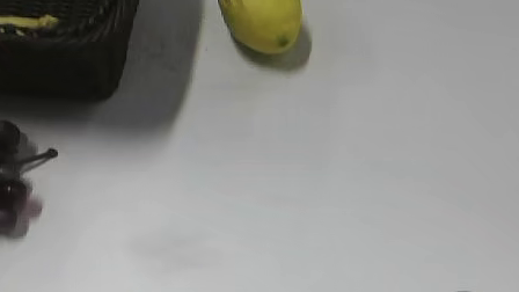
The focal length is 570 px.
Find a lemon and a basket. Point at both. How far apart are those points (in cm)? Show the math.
Lemon: pixel (260, 8), depth ~ 41.8 cm
Basket: pixel (36, 60), depth ~ 36.1 cm
Offset across the image ~ 14.6 cm
Depth offset = 41.8 - 36.1 = 5.7 cm
Total distance = sqrt(offset across the image**2 + depth offset**2) = sqrt(14.6**2 + 5.7**2) = 15.7 cm
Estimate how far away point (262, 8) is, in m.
0.42
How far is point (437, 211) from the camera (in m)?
0.41
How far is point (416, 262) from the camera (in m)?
0.40
